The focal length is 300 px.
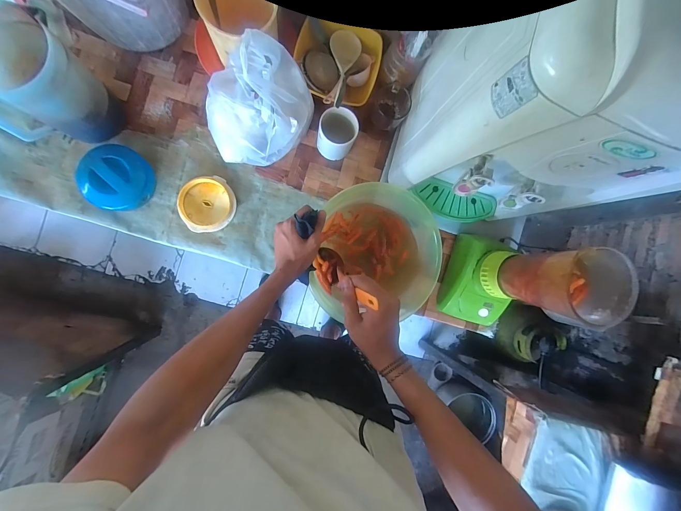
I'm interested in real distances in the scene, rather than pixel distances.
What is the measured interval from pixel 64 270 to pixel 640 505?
2.167 m

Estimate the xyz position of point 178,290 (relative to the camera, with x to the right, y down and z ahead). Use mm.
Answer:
(-764, 167, 1413)

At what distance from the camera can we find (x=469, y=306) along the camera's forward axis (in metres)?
0.717

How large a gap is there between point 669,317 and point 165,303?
6.903 ft

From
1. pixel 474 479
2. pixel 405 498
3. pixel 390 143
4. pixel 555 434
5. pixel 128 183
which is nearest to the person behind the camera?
pixel 405 498

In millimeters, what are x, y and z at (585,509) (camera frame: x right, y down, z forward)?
(661, 687, 811)

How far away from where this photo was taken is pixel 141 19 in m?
0.550

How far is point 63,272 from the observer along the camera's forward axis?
1.348m

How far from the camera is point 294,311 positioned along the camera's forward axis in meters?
1.479

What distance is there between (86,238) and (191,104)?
1139 millimetres

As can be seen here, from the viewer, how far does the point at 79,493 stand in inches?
8.26

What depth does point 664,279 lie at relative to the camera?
1.220 m

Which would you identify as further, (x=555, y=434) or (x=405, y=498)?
(x=555, y=434)

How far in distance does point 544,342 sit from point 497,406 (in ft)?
1.957

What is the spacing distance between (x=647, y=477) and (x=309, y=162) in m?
1.189

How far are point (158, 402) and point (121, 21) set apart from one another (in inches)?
25.73

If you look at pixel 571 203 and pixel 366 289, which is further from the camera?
pixel 571 203

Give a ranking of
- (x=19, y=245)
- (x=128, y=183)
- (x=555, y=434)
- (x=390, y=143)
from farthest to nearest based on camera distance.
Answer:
(x=19, y=245), (x=555, y=434), (x=390, y=143), (x=128, y=183)

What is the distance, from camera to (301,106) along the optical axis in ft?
1.887

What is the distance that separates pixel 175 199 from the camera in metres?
0.658

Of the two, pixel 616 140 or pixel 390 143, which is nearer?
pixel 616 140

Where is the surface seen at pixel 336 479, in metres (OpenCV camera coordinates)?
(-0.004, 0.239, 0.321)

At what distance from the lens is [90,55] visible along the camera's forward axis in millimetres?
624
